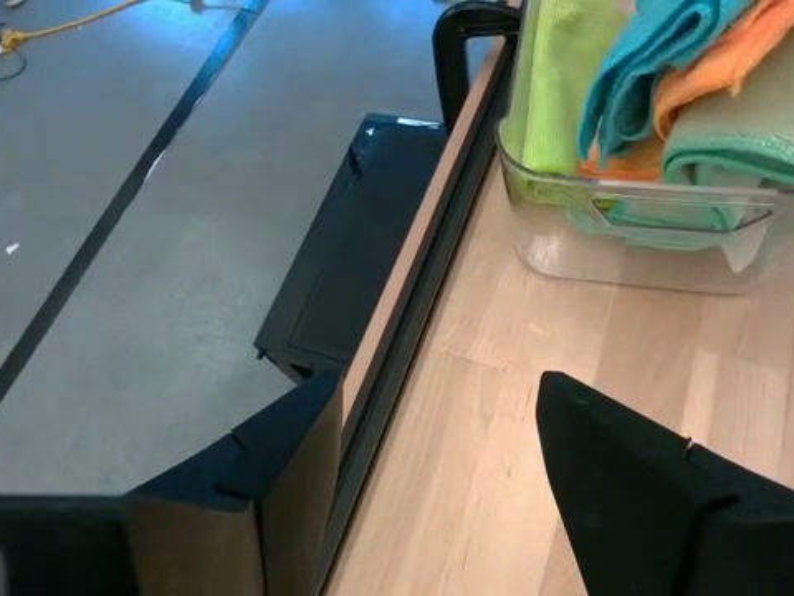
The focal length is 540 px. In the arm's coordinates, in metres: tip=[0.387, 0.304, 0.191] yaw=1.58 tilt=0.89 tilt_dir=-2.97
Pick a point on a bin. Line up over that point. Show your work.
Bin: at (639, 232)
Spot straight below the gripper: (492, 526)
Gap right in the picture ~ 0.096 m
Gap up in the picture ~ 0.144 m
Picture right, in the arm's axes = (cos(yaw), sin(yaw)) = (cos(1.58), sin(1.58)) = (-0.009, 1.000)
Picture up, in the arm's axes = (-sin(yaw), cos(yaw)) = (-1.000, -0.009)
Move = gap right * picture right + gap up * picture up = 0.096 * (-0.009, 1.000) + 0.144 * (-1.000, -0.009) = (-0.145, 0.095) m
New position = tip + move = (0.387, 0.304) + (-0.145, 0.095) = (0.242, 0.399) m
Distance to move = sqrt((-0.145)**2 + 0.095**2) = 0.173 m
Lined up already (within 0.02 m)? 0.173 >= 0.02, so no
